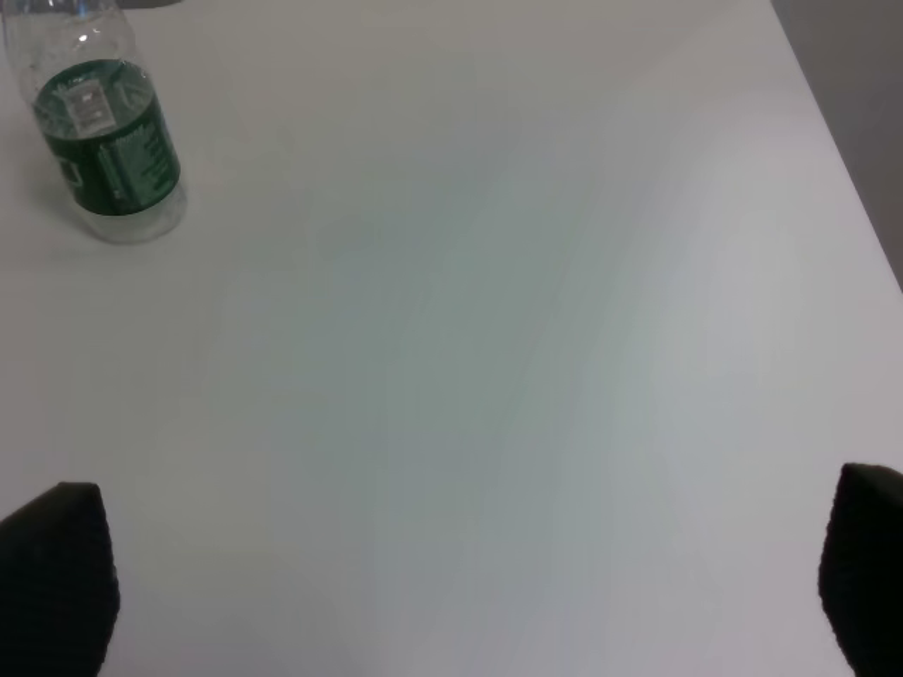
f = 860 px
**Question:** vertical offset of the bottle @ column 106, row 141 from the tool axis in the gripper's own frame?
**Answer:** up 0.7 centimeters

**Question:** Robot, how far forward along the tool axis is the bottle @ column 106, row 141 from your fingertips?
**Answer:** about 29.2 centimeters

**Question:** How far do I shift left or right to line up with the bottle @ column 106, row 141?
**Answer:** left 14.7 centimeters

